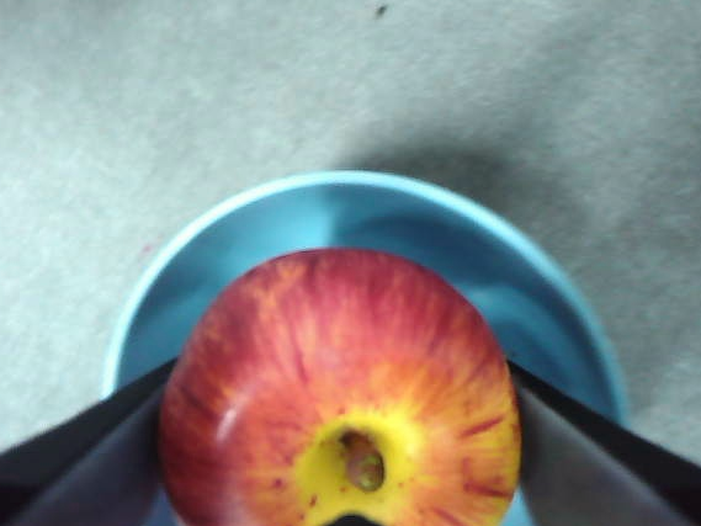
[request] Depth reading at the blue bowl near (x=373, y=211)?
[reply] 0.145 m
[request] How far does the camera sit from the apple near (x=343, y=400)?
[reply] 0.089 m
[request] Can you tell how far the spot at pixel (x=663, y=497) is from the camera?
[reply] 0.076 m
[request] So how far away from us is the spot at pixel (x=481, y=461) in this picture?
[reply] 0.094 m
